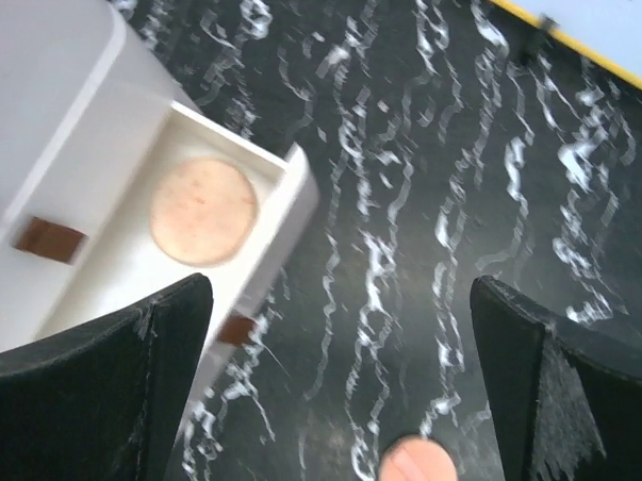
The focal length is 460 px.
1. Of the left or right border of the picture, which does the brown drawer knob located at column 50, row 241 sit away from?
Right.
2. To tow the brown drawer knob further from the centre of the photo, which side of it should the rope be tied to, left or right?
Left.
